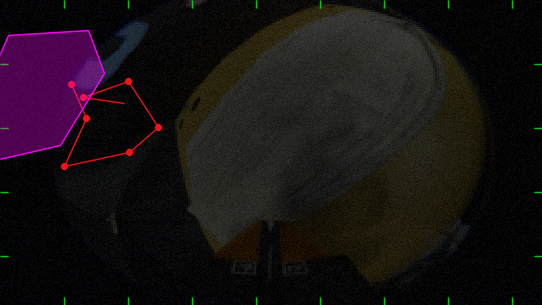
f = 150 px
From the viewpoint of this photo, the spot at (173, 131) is fifty-two centimetres away.
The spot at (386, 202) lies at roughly nine centimetres from the camera.
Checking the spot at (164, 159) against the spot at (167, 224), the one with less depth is the spot at (167, 224).
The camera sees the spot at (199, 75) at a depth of forty-four centimetres.
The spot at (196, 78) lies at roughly forty-four centimetres from the camera.
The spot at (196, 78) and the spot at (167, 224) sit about sixty-five centimetres from each other.
